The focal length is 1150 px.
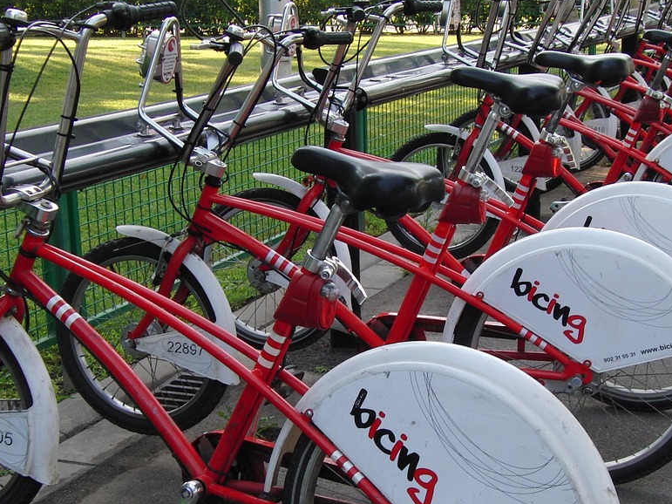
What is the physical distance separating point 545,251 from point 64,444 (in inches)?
73.5

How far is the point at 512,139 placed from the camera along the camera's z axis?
6.31 metres

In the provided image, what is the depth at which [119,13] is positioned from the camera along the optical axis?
3.24 m

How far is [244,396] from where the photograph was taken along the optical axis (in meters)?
2.92

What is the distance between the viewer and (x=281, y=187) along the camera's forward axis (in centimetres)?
471

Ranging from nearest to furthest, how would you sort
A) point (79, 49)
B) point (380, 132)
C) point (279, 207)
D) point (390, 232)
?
point (79, 49), point (279, 207), point (390, 232), point (380, 132)

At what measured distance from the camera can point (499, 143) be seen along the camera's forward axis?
7.06 m

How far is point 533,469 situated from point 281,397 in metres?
0.70

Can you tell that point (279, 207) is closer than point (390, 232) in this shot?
Yes

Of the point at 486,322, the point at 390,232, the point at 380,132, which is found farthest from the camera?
the point at 380,132

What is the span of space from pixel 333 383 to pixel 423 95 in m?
6.19

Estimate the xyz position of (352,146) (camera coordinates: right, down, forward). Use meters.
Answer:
(0.09, -0.54, 6.02)

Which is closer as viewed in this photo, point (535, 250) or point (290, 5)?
point (535, 250)

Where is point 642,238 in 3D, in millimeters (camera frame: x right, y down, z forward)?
(1132, -51, 4201)

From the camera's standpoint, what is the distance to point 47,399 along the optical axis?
127 inches

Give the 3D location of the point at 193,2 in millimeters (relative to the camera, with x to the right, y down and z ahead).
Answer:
(-2433, -4287, 20244)

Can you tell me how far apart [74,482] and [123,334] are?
530 mm

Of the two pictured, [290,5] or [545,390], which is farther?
[290,5]

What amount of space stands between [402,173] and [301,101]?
2155 mm

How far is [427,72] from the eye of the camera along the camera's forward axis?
6682 mm

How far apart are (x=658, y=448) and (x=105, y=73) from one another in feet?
39.9

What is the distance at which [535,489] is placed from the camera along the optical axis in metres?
2.43

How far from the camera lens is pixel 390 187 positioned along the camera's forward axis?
2.60 meters
